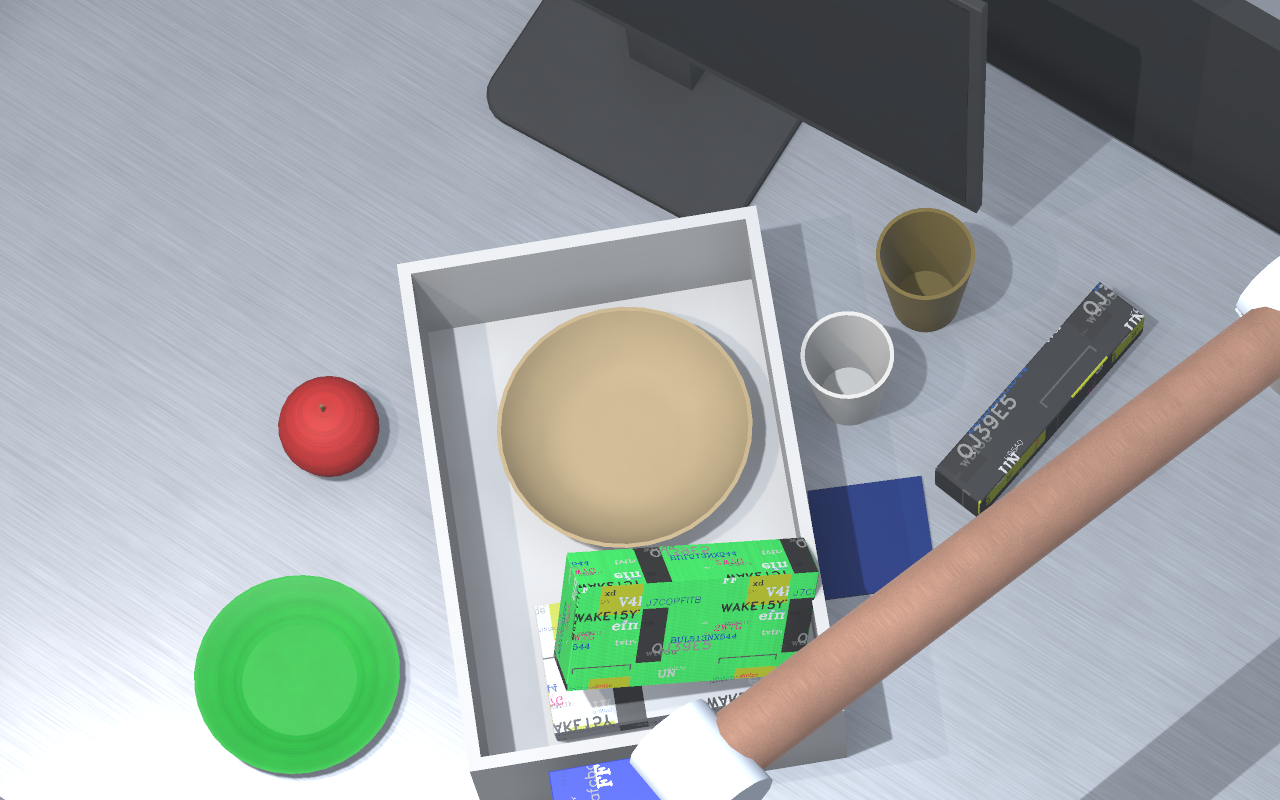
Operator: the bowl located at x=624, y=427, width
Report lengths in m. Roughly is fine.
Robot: About 0.2 metres.
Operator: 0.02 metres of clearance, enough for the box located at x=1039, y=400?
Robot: No.
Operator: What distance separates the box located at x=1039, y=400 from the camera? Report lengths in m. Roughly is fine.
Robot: About 3.2 metres.
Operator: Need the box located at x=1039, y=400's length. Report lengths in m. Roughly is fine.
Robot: About 0.2 metres.
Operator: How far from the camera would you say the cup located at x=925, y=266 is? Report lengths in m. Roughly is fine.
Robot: About 3.3 metres.
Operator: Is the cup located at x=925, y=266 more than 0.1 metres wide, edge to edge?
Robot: No.
